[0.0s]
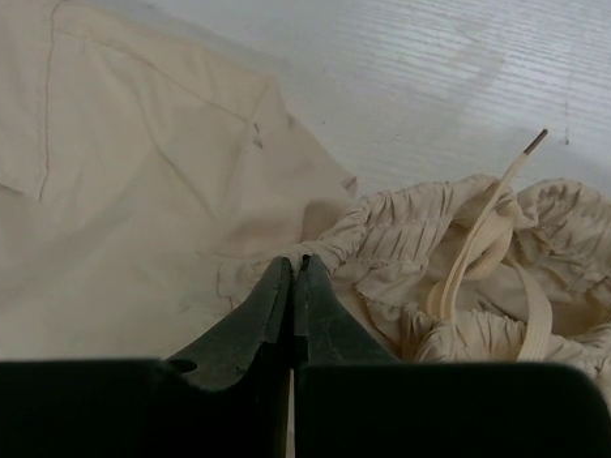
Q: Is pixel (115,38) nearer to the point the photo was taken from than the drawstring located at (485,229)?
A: no
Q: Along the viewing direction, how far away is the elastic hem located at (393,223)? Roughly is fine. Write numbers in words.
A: twenty-two centimetres
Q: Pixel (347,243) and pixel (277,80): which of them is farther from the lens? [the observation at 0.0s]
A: pixel (277,80)
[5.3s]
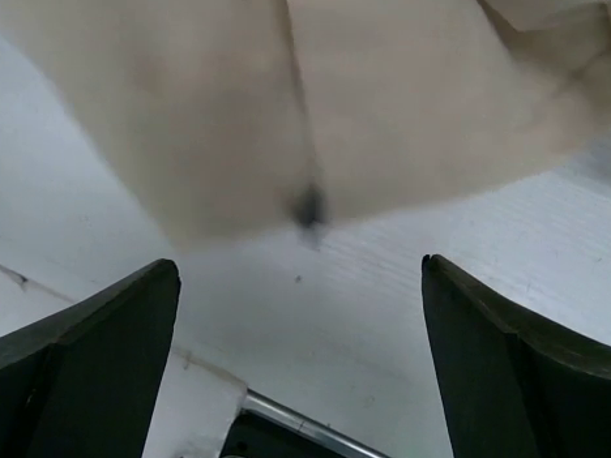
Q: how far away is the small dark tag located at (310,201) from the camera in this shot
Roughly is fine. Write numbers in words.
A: twenty-five centimetres
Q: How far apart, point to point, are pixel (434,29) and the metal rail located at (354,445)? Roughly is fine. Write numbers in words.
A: twenty-one centimetres
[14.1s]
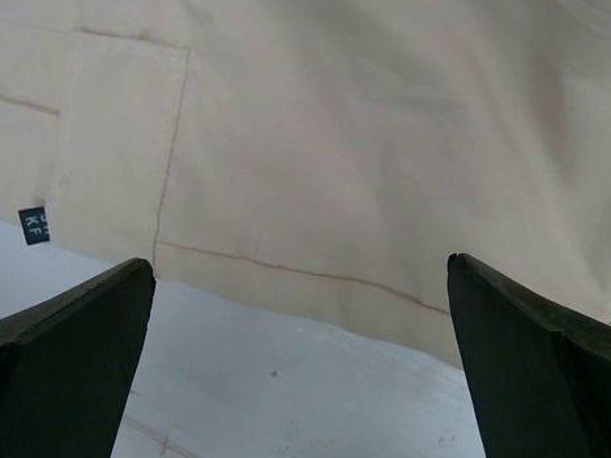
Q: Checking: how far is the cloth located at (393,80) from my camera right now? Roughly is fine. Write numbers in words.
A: twenty-two centimetres
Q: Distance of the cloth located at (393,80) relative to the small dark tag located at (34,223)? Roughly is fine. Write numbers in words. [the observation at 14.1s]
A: twenty-one centimetres
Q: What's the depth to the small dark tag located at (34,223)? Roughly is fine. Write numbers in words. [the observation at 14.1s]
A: twenty-nine centimetres
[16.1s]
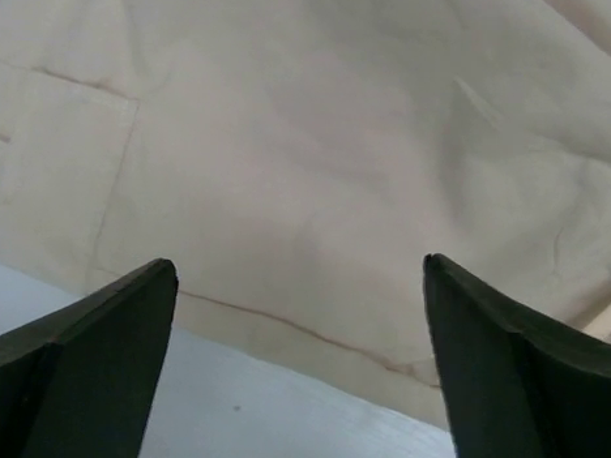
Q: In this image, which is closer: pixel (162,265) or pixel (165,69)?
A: pixel (162,265)
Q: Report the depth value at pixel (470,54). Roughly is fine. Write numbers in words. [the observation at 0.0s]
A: twenty-seven centimetres
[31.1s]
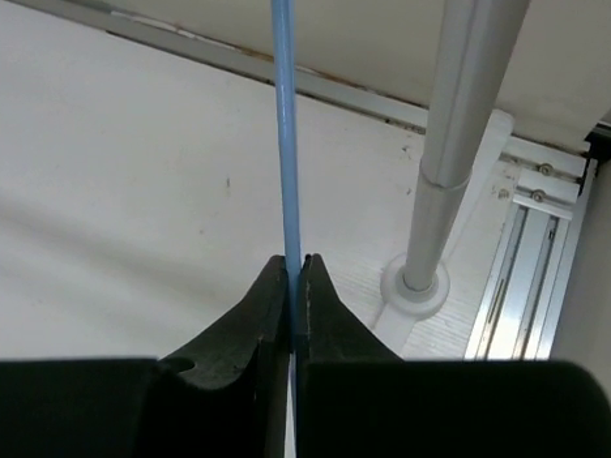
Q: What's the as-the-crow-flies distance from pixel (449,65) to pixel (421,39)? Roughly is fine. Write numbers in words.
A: thirty-one centimetres
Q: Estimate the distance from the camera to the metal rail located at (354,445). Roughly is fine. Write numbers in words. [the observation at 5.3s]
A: twenty-eight centimetres
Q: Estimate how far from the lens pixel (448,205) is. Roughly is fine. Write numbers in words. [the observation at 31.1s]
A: twenty-five centimetres
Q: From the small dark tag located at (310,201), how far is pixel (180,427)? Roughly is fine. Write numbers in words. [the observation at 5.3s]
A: sixteen centimetres
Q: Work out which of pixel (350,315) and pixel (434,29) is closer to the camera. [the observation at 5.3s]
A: pixel (434,29)
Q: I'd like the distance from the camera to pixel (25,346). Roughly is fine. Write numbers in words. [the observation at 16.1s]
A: nine centimetres
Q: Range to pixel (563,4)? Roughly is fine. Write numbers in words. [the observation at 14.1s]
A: twenty centimetres
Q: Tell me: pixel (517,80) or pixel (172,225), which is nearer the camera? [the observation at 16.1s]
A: pixel (517,80)
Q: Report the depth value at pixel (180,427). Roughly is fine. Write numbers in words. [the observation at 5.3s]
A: thirty-one centimetres
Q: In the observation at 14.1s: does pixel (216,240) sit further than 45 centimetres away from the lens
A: no
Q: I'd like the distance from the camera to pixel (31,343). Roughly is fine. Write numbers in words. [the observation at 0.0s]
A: twenty-nine centimetres
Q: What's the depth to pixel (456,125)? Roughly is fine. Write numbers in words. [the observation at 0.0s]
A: twenty-eight centimetres
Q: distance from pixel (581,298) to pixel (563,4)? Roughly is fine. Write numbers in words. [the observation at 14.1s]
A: twelve centimetres
